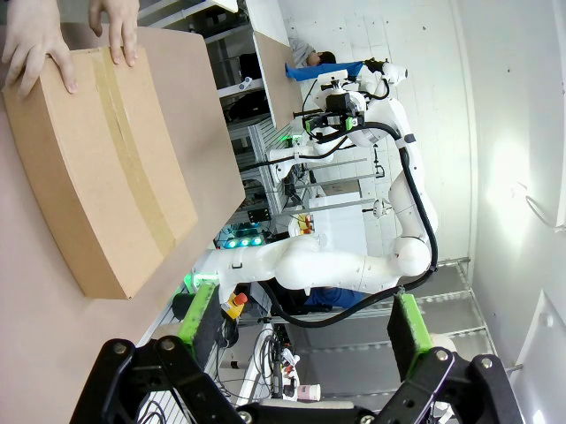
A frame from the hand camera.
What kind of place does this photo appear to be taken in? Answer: A robotics lab or workshop
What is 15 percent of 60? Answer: Nine
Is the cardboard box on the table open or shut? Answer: The cardboard box is shut.
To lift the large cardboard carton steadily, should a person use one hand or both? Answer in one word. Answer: Both
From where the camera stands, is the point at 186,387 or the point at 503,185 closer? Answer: the point at 186,387
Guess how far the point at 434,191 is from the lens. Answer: approximately 11.2 feet
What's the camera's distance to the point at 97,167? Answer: approximately 1.3 feet
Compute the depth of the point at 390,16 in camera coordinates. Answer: approximately 8.0 feet
